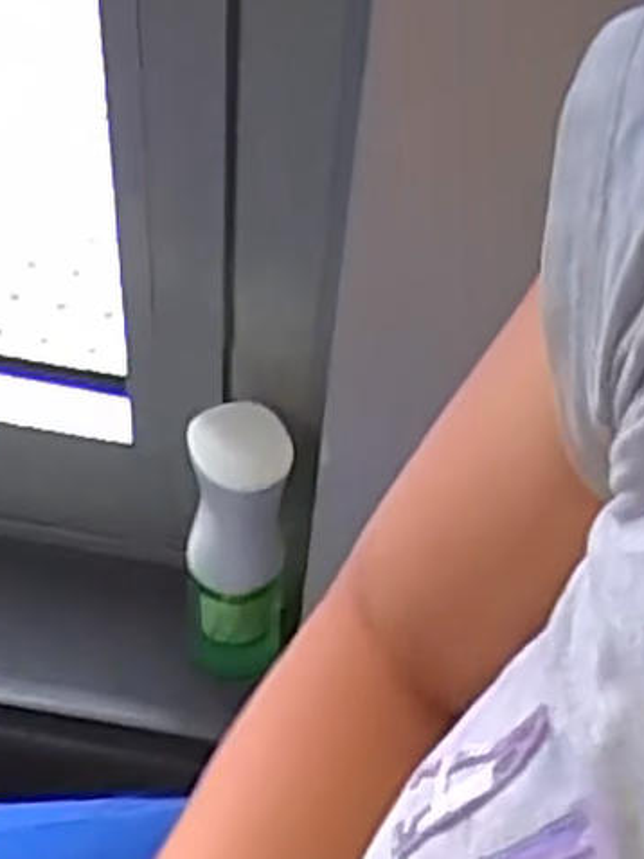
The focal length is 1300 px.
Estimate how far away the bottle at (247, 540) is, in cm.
71.0
